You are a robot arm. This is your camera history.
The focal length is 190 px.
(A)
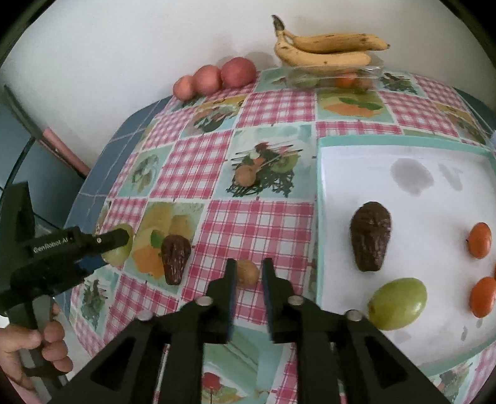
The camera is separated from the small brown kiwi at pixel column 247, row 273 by 15.2 centimeters.
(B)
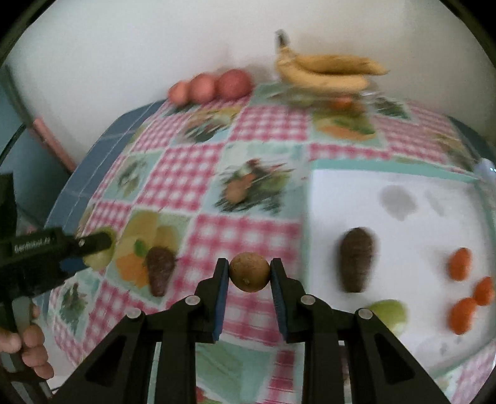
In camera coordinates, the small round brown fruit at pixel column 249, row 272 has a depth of 10.8 centimeters.
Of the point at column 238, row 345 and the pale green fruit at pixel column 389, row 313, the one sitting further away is the point at column 238, row 345.
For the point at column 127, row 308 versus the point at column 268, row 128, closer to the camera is the point at column 127, row 308.
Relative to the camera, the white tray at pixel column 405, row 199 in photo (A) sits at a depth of 15.0 centimeters.
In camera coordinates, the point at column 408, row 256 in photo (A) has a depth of 12.5 centimeters.
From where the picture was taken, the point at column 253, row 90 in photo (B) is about 40.9 centimeters away.
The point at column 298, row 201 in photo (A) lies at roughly 19.7 centimeters from the camera.
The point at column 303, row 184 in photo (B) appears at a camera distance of 22.4 centimeters.
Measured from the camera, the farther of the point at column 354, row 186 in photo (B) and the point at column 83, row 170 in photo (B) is the point at column 83, row 170 in photo (B).
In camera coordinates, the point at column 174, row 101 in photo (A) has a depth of 48.8 centimeters.
